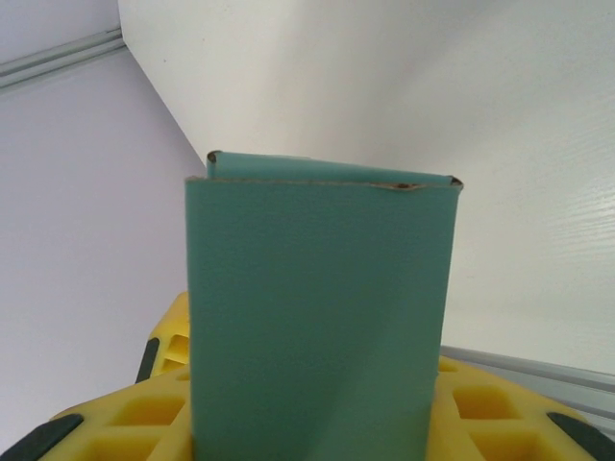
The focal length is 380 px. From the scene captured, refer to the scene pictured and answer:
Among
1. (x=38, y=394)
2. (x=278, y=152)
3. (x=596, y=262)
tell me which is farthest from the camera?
(x=38, y=394)

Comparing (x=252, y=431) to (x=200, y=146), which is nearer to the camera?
(x=252, y=431)

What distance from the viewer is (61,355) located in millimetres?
652

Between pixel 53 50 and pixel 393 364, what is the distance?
850 millimetres

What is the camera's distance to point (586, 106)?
0.19 metres

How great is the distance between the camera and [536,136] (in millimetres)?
214

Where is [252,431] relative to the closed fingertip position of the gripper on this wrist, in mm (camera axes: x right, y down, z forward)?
(-10, -3, -33)

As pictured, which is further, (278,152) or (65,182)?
(65,182)

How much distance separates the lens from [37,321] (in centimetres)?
64.4

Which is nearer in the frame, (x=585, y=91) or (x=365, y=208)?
(x=365, y=208)

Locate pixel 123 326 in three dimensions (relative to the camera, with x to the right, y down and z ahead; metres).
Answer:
(-0.347, 0.179, 0.695)

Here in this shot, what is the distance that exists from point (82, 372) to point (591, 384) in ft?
2.43

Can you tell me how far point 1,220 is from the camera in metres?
0.64

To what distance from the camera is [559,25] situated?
0.18m

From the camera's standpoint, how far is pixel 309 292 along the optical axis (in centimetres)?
5.9

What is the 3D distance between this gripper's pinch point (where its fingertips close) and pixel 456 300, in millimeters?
292

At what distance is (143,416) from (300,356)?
0.03m

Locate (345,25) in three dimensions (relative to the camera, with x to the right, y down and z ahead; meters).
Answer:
(0.027, -0.155, 0.282)

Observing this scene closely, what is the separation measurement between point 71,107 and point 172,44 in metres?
0.28

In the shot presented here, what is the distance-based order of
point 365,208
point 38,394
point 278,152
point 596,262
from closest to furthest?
1. point 365,208
2. point 596,262
3. point 278,152
4. point 38,394

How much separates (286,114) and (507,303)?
0.29m

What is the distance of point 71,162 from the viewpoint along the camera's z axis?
685mm

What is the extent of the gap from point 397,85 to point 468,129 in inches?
2.48

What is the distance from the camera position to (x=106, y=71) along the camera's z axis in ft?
2.36

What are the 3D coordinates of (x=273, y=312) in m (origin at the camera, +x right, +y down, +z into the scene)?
(-0.006, 0.013, 0.059)

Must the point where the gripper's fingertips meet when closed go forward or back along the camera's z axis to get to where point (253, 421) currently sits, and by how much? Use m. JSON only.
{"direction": "back", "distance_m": 0.033}

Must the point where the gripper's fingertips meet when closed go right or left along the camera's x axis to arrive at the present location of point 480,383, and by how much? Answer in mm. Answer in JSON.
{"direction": "right", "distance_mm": 32}
